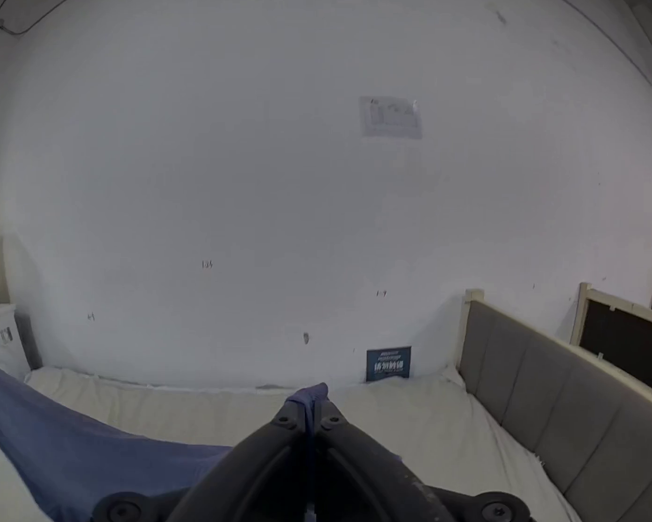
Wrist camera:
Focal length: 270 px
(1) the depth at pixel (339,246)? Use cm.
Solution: Pixel (339,246) sits about 89.6cm away.
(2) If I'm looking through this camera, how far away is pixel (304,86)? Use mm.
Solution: Around 827mm.
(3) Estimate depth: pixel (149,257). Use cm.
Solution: 85.1cm or so.
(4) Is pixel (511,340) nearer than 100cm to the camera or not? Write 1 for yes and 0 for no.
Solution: 1
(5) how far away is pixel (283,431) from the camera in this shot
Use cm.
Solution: That's 7.6cm.
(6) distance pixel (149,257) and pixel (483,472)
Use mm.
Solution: Around 1223mm, point to point.
